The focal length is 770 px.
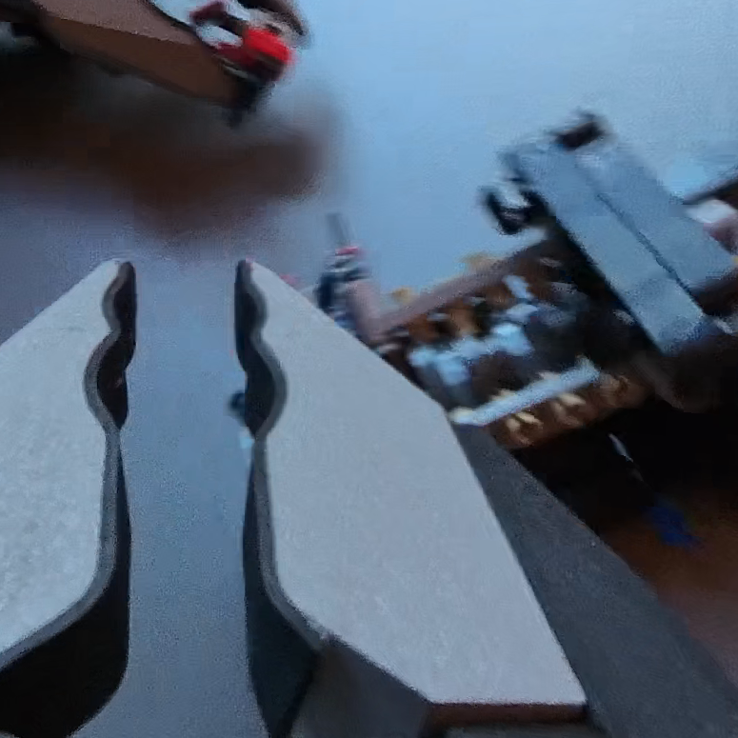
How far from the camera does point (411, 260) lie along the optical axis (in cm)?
20.7

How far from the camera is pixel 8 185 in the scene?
0.275 metres

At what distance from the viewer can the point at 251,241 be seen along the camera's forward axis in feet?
0.740

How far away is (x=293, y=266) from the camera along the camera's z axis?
0.216 metres

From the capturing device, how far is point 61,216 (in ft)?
0.840

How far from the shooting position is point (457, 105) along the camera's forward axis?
22.6cm

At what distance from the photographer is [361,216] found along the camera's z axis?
21.8 centimetres

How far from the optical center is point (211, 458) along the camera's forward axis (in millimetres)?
196
